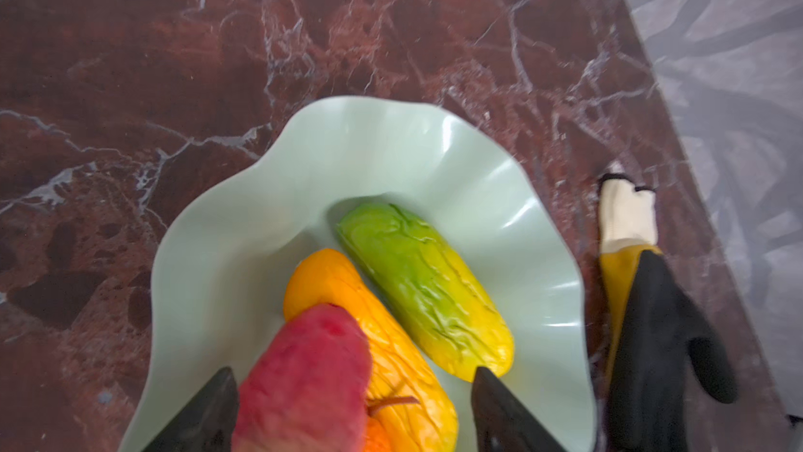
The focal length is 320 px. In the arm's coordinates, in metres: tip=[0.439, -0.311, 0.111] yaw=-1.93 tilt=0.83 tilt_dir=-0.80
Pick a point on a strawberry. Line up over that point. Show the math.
Strawberry: pixel (309, 379)
Where the gripper would land: (326, 374)
Error right in the image ≈ -0.005 m
Error up in the image ≈ -0.001 m
Image right, in the arm's axes = (cos(yaw), sin(yaw)) = (cos(-1.93), sin(-1.93)) = (-0.352, -0.936)
Image up, in the arm's axes = (-sin(yaw), cos(yaw)) = (0.936, -0.352)
Move = error right · image right + error up · image up = -0.005 · (-0.352, -0.936) + (-0.001) · (0.936, -0.352) = (0.001, 0.005) m
New position = tip + move = (0.439, -0.311) + (0.001, 0.005) = (0.440, -0.306) m
Length of the move = √(0.001² + 0.005²) = 0.005 m
Lined up before moving (within 0.02 m)? 0.005 < 0.02, so yes
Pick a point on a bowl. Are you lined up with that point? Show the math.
Bowl: pixel (393, 139)
Where the gripper would land: (326, 374)
Error right in the image ≈ 0.043 m
Error up in the image ≈ 0.097 m
Image right, in the arm's axes = (cos(yaw), sin(yaw)) = (cos(-1.93), sin(-1.93)) = (-0.352, -0.936)
Image up, in the arm's axes = (-sin(yaw), cos(yaw)) = (0.936, -0.352)
Move = error right · image right + error up · image up = 0.043 · (-0.352, -0.936) + 0.097 · (0.936, -0.352) = (0.076, -0.074) m
New position = tip + move = (0.439, -0.311) + (0.076, -0.074) = (0.515, -0.385) m
Length of the move = √(0.076² + (-0.074)²) = 0.106 m
Lined up (within 0.02 m)? 0.106 ≥ 0.02, so no
